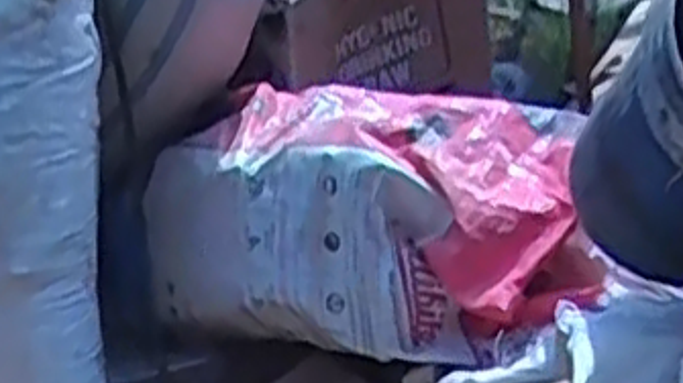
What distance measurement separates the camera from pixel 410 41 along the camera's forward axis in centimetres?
227.4

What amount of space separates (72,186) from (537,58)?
1.227 meters

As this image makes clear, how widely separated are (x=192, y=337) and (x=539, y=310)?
0.574m

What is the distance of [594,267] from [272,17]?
71.3 cm

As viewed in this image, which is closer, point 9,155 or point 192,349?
point 9,155

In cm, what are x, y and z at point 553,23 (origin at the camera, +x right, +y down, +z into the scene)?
(46.6, -37.0, 264.4)

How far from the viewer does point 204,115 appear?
1875 mm

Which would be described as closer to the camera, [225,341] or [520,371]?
[520,371]

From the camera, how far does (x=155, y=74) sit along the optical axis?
1.781 metres

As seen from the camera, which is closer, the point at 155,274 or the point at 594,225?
the point at 594,225

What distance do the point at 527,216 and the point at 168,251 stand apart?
1.797 feet

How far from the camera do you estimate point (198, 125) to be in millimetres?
1871

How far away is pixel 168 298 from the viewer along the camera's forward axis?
1.819 metres

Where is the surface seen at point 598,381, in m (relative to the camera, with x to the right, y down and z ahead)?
(0.257, 0.191, 1.200)

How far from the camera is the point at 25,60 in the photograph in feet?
5.004

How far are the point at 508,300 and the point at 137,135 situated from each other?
2.089ft

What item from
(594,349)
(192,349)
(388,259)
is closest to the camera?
(594,349)

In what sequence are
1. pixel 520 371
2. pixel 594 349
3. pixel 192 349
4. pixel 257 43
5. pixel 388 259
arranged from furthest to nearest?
1. pixel 257 43
2. pixel 192 349
3. pixel 388 259
4. pixel 520 371
5. pixel 594 349

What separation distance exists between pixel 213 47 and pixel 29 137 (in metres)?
0.402

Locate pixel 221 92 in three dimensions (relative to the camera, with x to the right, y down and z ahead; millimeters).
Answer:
(-191, -156, 1892)

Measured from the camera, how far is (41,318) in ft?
5.179

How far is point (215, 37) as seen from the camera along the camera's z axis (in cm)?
184.7

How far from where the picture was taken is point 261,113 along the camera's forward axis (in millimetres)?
1851
